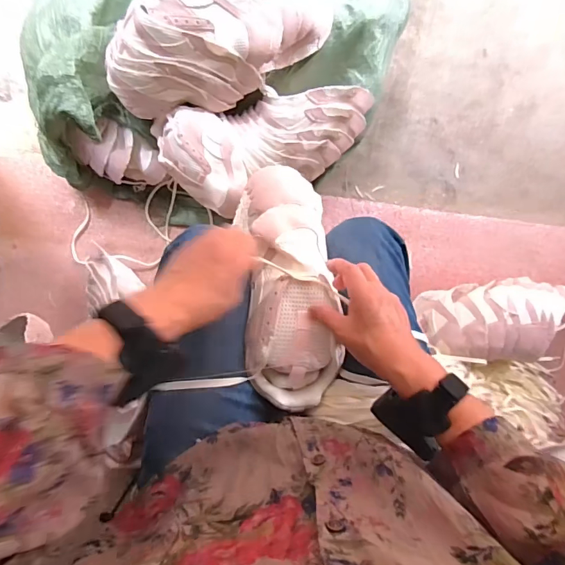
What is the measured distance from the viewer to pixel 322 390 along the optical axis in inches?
18.83

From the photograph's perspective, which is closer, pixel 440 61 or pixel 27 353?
pixel 27 353

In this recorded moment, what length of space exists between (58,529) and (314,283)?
0.300 meters

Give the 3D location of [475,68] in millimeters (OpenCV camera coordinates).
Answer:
(515, -568, 1117)

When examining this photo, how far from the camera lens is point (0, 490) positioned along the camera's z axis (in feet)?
0.750

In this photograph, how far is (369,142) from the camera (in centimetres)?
104.4

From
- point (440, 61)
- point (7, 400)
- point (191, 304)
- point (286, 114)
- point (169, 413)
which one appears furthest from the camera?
point (440, 61)

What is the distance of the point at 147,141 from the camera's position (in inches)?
31.90

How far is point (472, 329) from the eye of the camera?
32.23 inches

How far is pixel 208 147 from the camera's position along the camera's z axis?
73.6 cm

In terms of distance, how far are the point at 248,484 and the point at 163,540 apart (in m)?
0.098

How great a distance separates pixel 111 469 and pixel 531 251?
1.031 meters

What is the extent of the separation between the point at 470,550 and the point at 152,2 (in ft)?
2.602

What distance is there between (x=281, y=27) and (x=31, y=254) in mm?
679

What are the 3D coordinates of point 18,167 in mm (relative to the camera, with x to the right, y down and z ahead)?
(-564, -244, 919)

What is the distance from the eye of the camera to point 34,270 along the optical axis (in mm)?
906

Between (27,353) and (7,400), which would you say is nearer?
(7,400)

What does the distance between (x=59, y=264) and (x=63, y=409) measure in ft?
2.397

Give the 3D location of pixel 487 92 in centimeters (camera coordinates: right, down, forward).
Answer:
(54.8, -50.6, 111.9)

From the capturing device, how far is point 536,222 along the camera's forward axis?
3.420ft

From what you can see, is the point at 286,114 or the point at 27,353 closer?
the point at 27,353

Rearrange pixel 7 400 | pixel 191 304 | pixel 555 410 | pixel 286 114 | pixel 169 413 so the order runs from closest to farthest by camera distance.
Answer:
pixel 7 400, pixel 191 304, pixel 169 413, pixel 286 114, pixel 555 410

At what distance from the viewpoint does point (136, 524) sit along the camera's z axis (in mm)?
361
